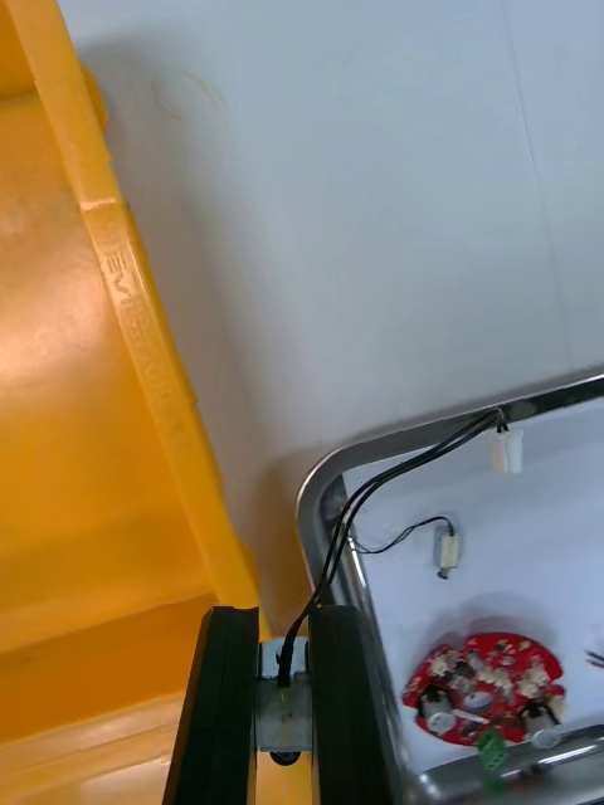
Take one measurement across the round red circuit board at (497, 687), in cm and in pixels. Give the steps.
Actual span ≈ 9.1 cm
Opposite edges: (403, 694), (557, 684)
Span in the image = √((557 - 403)² + (694 - 684)²) = 154 px
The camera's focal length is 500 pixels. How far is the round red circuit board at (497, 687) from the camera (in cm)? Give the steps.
Distance from the camera = focal length · actual span / span in the image = 500 · 9.1 / 154 = 29.5 cm
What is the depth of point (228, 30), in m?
0.230
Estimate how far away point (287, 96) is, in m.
0.236
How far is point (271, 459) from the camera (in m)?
0.268
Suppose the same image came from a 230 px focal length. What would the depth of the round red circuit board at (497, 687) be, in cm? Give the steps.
Distance from the camera = focal length · actual span / span in the image = 230 · 9.1 / 154 = 13.6 cm
